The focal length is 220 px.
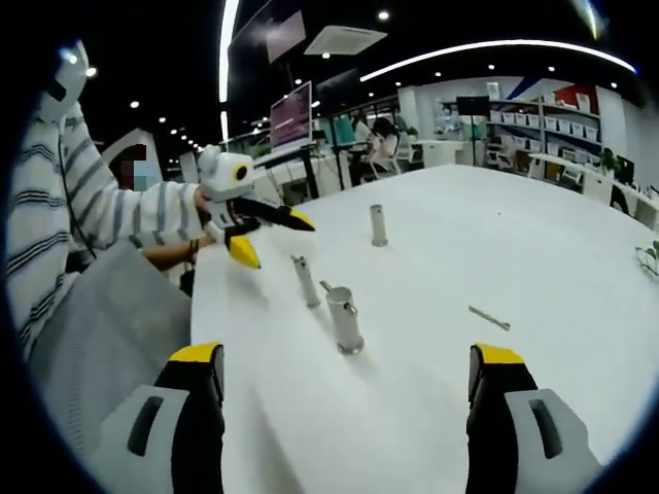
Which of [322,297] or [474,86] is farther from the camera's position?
[474,86]

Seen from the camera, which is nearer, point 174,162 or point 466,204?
point 466,204

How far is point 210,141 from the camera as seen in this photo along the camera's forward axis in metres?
4.243

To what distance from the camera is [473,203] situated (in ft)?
1.481

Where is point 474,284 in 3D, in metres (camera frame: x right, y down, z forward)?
(0.160, 0.039, 0.223)

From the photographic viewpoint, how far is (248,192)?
0.313 metres

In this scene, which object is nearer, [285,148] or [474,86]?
[285,148]

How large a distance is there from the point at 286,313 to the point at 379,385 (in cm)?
13.7

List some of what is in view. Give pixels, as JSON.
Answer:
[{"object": "sleeve", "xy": [94, 216]}]

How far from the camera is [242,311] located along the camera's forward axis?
256 mm

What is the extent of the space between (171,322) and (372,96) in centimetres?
628.9

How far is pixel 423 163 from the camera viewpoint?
3.331 meters

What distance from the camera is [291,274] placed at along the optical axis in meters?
0.316

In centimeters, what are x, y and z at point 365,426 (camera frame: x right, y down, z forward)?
(1.8, 12.5, 11.8)

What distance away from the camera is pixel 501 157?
9.806 ft

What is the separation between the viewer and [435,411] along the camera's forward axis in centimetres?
11.6

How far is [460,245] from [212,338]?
1.211 feet

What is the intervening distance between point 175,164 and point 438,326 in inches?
240.31
